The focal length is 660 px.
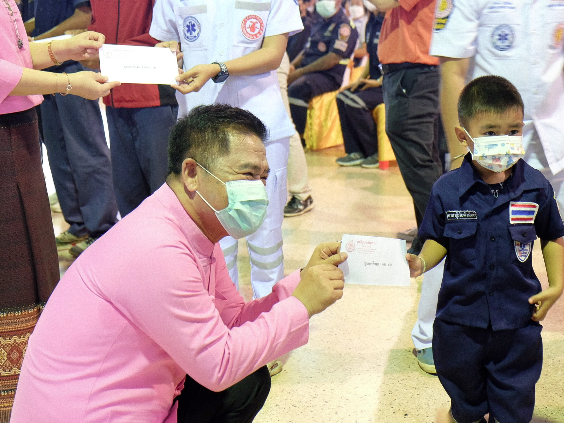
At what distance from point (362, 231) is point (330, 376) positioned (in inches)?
67.4

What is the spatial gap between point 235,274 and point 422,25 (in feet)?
5.23

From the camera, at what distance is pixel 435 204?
185cm

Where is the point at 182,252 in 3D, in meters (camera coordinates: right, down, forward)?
(-0.22, 0.09, 1.48)

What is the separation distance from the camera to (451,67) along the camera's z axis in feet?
7.17

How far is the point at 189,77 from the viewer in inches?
94.5

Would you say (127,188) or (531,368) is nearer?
(531,368)

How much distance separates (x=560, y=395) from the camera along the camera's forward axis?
233 centimetres

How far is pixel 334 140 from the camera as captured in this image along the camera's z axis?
6.90m

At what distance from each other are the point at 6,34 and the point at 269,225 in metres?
1.17

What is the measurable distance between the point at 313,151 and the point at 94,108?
3384 mm

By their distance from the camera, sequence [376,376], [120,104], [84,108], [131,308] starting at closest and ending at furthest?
[131,308] < [376,376] < [120,104] < [84,108]

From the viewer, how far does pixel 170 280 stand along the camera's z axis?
56.1 inches

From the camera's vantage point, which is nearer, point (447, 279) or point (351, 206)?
point (447, 279)

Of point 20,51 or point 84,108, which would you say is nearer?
point 20,51

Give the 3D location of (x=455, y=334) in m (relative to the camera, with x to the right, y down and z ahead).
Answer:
(0.49, 0.34, 1.84)

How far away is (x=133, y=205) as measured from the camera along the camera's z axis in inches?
126

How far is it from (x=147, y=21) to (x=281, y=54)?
0.80m

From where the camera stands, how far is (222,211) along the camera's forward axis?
1603 millimetres

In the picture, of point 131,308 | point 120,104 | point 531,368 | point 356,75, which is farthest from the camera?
point 356,75

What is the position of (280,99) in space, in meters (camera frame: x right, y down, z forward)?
(-0.01, -0.45, 2.65)

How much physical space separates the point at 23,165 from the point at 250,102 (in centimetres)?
90

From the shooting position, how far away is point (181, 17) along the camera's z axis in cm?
255
